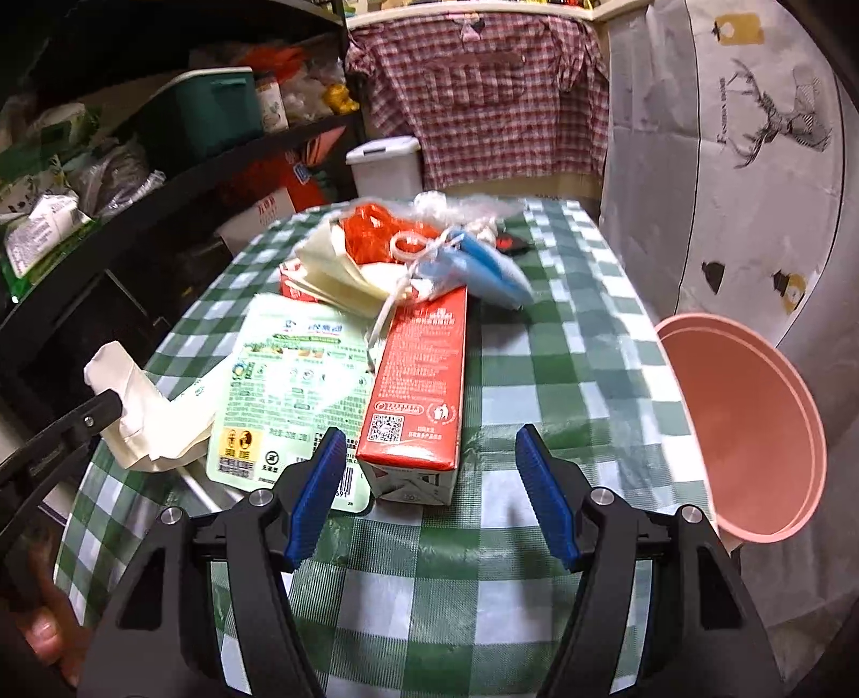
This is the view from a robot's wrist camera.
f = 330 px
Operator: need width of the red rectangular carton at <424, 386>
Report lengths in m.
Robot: 0.038 metres
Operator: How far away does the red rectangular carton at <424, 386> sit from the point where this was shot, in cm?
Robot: 14.1 centimetres
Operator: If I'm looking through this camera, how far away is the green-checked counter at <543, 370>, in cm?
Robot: 20.2 centimetres
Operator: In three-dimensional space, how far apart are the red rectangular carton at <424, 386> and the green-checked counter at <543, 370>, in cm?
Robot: 9.7 centimetres
